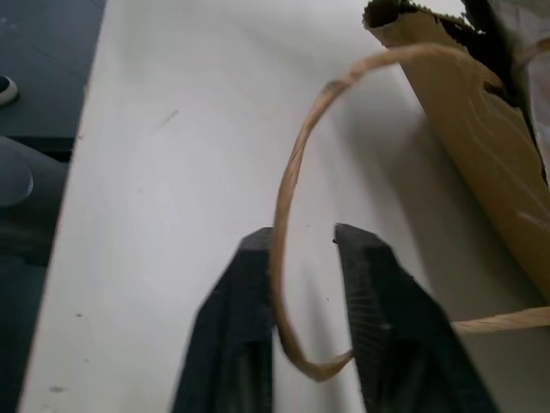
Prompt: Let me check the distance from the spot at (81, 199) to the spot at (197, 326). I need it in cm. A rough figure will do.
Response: About 12 cm

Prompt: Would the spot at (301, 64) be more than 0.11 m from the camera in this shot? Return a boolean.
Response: True

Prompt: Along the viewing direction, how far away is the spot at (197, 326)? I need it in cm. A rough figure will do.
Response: About 7 cm

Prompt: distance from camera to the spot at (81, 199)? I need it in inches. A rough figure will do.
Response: About 6 in

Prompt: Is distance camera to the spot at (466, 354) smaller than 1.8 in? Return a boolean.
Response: False

